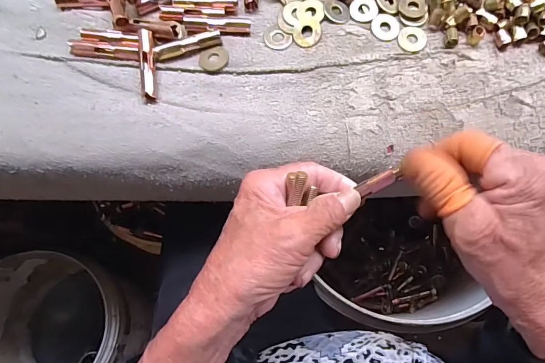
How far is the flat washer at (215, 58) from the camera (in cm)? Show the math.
Endpoints: (198, 60), (229, 60)
True span ≈ 2.2 cm
Span in pixels = 229 − 198 = 31 px
Focal length ≈ 380 px
Distance from the camera = focal length × true span / span in pixels = 380 × 2.2 / 31 = 27.0 cm
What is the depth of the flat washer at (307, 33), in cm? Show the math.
Endpoints: (307, 18), (307, 48)
True span ≈ 2.3 cm
Span in pixels = 48 − 18 = 30 px
Distance from the camera = focal length × true span / span in pixels = 380 × 2.3 / 30 = 29.1 cm
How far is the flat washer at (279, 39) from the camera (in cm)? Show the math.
Endpoints: (263, 39), (292, 39)
True span ≈ 2.2 cm
Span in pixels = 292 − 263 = 29 px
Distance from the camera = focal length × true span / span in pixels = 380 × 2.2 / 29 = 28.8 cm
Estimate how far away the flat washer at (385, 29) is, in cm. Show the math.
Endpoints: (370, 27), (399, 27)
True span ≈ 2.2 cm
Span in pixels = 399 − 370 = 29 px
Distance from the camera = focal length × true span / span in pixels = 380 × 2.2 / 29 = 28.8 cm
